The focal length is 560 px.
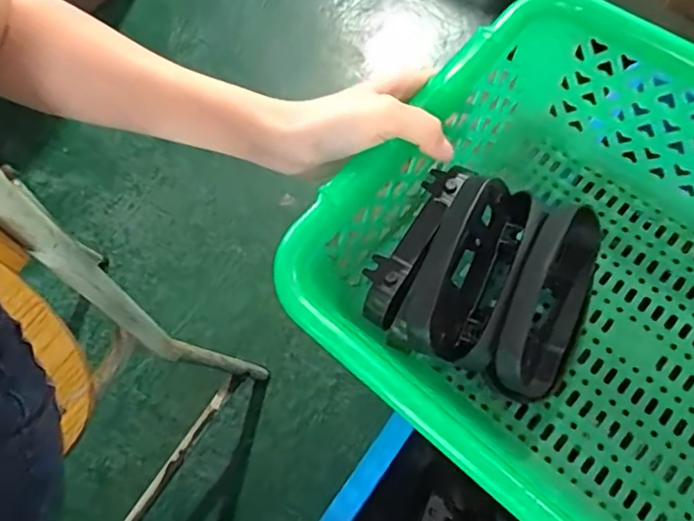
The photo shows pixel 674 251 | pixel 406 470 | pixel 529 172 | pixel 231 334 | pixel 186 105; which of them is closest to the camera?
pixel 186 105

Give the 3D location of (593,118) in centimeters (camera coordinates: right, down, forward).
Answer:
(16.8, -9.7, 37.7)

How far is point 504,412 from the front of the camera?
0.336 m

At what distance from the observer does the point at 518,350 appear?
12.07 inches

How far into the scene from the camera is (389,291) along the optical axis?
325 millimetres

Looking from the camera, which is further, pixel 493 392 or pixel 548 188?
pixel 548 188

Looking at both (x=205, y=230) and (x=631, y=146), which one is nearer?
(x=631, y=146)

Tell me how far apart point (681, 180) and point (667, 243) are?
0.042 m

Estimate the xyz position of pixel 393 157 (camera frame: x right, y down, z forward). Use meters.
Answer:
(0.027, -0.058, 0.315)

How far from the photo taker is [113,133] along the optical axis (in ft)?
3.641

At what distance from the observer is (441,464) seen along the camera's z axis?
519mm

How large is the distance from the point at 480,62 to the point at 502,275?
0.446 feet

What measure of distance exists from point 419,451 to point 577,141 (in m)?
0.311

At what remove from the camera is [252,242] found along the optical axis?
1028mm

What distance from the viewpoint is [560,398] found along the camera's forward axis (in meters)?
0.335

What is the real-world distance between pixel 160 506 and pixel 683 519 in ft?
2.615

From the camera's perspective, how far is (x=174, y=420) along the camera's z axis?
3.056 ft

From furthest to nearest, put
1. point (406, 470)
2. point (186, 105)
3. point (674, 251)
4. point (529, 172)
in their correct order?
1. point (406, 470)
2. point (529, 172)
3. point (674, 251)
4. point (186, 105)

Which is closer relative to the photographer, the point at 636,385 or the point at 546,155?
the point at 636,385

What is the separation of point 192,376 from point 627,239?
754 mm

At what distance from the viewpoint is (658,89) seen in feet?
1.090

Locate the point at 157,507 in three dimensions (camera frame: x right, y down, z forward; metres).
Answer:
(-0.301, 0.391, 0.886)

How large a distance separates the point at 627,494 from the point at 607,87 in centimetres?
24.7
